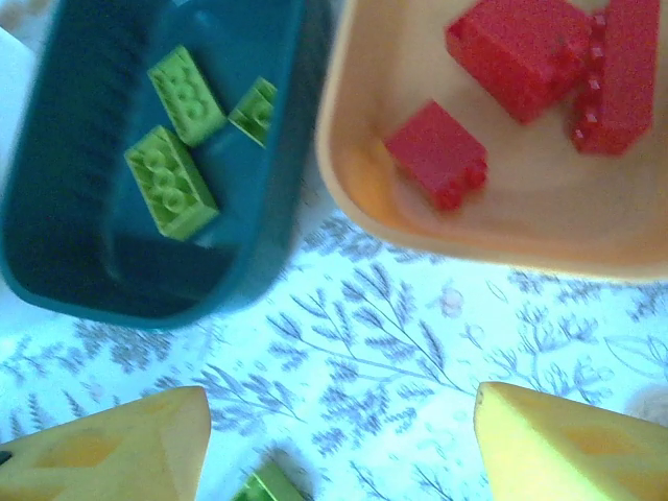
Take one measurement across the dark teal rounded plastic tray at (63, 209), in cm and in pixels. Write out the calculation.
Actual size ≈ 16.5 cm
Opposite edges: (23, 124), (303, 177)
Apparent size = √((303 − 23)² + (177 − 124)²) = 285 px
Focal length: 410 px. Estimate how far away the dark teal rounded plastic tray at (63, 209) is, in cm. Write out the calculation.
Depth = focal length × actual size ÷ apparent size = 410 × 16.5 ÷ 285 = 23.7 cm
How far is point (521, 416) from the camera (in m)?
0.073
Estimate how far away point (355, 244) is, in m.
0.231
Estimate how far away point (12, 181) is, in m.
0.226
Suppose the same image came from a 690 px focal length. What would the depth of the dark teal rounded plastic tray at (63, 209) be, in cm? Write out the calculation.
Depth = focal length × actual size ÷ apparent size = 690 × 16.5 ÷ 285 = 39.9 cm
